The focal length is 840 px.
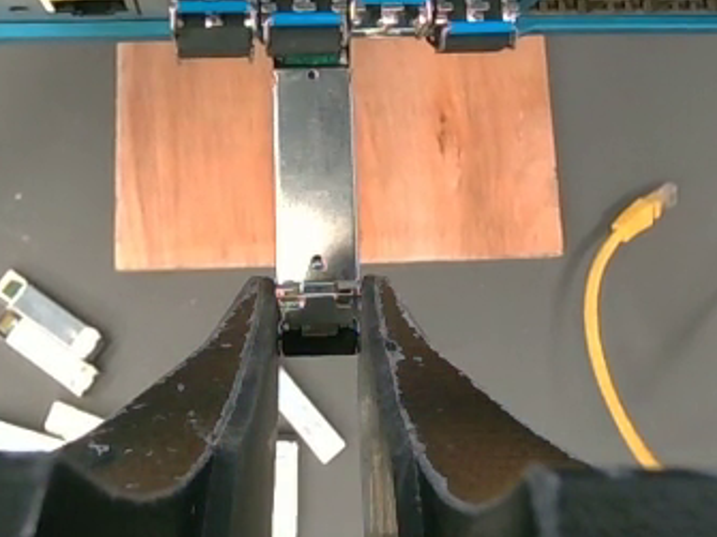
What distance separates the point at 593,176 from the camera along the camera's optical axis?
1.445ft

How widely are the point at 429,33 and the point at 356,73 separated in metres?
0.288

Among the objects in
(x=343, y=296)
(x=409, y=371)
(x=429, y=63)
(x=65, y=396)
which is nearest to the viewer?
(x=409, y=371)

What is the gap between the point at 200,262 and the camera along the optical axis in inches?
15.91

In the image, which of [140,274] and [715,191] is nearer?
[140,274]

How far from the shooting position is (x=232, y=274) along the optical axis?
413 millimetres

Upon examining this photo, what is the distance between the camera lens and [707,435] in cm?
43.9

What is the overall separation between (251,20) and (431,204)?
29.6 centimetres

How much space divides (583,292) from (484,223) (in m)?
0.063

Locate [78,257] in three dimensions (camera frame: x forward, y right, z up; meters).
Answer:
(0.406, -0.136, 0.006)

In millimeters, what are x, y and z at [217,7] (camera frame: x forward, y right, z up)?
(127, -22, 41)

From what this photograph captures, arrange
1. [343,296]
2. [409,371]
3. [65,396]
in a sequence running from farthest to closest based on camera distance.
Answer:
[65,396] > [343,296] > [409,371]

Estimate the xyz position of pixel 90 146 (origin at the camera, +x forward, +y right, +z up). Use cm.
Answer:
(41.0, -13.3, 6.1)

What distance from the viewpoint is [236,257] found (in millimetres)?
406

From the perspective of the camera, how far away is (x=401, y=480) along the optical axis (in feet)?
0.229

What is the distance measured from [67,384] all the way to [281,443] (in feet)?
0.342

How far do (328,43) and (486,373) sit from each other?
1.036 feet

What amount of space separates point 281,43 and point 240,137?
0.938 ft

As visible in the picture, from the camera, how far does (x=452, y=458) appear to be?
3.00 inches

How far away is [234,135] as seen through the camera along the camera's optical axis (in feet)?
1.348

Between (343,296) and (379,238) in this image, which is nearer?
(343,296)

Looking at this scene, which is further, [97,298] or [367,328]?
[97,298]

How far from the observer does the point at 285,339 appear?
0.137 metres
